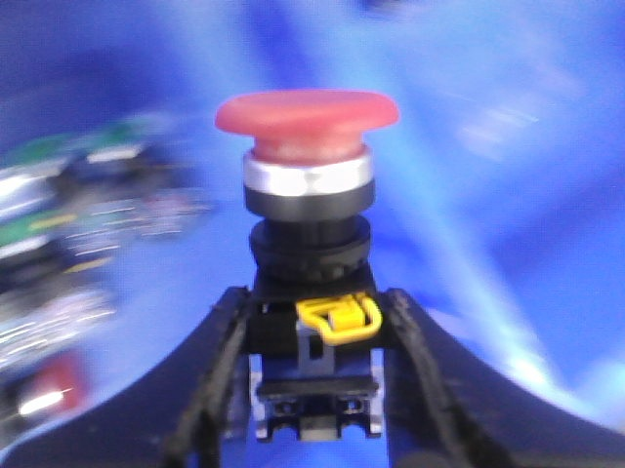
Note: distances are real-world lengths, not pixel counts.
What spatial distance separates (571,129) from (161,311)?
0.40 metres

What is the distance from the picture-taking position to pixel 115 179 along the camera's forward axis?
30.8 centimetres

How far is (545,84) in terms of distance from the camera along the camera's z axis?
0.46 metres

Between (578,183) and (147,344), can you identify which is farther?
(578,183)

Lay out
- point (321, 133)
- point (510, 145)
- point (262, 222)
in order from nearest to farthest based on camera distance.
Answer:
point (321, 133) → point (262, 222) → point (510, 145)

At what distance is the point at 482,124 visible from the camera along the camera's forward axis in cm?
44.2

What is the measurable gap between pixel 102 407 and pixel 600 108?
53.4 centimetres

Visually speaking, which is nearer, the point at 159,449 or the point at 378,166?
the point at 159,449

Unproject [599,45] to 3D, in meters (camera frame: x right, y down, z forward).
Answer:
(0.276, -0.164, 0.469)

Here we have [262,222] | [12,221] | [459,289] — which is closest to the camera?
[262,222]

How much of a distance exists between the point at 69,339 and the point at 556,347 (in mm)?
289

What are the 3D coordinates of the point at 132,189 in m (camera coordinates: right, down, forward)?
(-0.116, -0.016, 0.310)

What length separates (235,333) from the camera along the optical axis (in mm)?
90

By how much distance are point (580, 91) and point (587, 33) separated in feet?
0.18

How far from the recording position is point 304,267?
0.358 ft

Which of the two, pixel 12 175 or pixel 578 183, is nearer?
pixel 12 175

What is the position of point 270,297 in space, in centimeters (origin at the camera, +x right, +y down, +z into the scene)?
(-0.9, 1.9, 10.7)

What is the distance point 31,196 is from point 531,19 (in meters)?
0.44

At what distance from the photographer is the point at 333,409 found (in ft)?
0.35

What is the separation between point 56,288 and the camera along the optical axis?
303mm

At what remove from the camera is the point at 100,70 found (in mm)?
321

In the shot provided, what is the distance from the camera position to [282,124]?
100 mm
